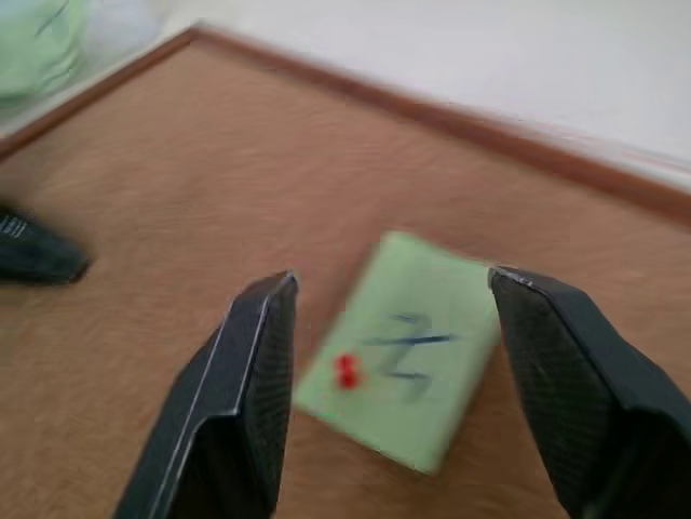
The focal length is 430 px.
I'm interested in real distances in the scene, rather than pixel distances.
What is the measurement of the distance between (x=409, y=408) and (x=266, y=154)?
0.452 ft

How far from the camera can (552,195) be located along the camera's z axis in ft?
0.550

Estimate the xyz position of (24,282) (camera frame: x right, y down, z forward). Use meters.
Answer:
(-0.136, 0.011, 0.180)

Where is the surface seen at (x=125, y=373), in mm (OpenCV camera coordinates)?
(-75, 41, 148)

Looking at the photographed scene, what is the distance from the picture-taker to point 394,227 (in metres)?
0.170

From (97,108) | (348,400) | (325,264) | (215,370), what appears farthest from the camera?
(97,108)

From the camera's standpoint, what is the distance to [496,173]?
0.584 ft

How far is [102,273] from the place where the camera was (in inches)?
7.00

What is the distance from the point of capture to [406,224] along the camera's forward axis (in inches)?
6.68

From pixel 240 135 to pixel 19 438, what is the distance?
15.7 centimetres

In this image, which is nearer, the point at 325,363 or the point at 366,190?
the point at 325,363

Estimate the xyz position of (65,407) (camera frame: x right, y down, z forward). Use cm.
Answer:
(-9.4, 5.1, 14.4)

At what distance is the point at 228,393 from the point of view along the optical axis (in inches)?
2.38

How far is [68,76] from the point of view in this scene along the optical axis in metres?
0.305

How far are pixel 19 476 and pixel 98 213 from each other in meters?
0.113

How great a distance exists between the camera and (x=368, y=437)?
124 millimetres

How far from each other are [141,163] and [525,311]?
203 mm

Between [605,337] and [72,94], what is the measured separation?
0.340 m

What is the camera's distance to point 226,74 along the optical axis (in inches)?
10.33

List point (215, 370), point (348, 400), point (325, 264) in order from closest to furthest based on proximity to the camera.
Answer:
point (215, 370) < point (348, 400) < point (325, 264)

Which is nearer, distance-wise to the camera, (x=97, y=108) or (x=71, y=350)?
(x=71, y=350)

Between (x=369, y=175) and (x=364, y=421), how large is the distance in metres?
0.106

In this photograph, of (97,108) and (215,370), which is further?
(97,108)
